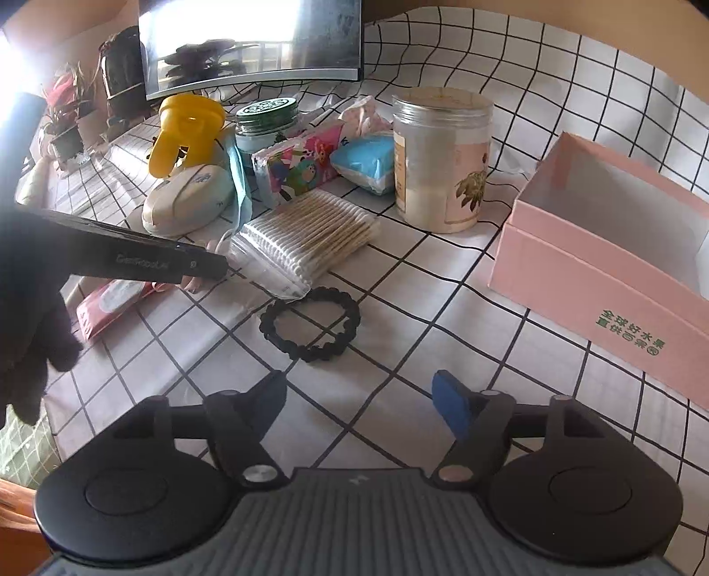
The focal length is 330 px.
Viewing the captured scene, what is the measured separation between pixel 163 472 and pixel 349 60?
0.393m

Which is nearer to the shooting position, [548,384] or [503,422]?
[503,422]

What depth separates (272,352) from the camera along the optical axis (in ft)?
0.604

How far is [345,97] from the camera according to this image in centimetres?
41.5

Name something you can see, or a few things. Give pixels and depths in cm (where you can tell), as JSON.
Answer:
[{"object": "dark screen", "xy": [252, 40], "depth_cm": 36.2}, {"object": "red wet-wipe pack", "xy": [111, 305], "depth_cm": 20.9}, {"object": "cotton swab pack", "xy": [306, 236], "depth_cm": 21.9}, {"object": "black bead bracelet", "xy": [309, 325]}, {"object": "open pink box", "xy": [621, 247]}, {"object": "tissue pack", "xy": [301, 163], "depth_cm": 27.5}]

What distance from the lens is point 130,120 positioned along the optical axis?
0.698 meters

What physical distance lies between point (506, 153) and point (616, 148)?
13.2 cm

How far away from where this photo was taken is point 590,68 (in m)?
0.233

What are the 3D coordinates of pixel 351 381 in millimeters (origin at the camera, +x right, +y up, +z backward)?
(-5, -42, -169)

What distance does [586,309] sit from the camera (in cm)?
16.0

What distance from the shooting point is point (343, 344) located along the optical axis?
0.598ft

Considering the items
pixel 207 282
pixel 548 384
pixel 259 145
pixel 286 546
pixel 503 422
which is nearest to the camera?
pixel 286 546

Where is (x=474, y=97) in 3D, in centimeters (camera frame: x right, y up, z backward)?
(8.3, 14.8, -20.0)

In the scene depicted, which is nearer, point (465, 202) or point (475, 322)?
point (475, 322)

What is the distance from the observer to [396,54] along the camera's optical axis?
380mm

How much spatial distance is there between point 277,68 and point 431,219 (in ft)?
1.105

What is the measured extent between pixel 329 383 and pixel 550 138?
0.338 meters

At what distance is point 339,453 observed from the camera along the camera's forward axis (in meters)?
0.143
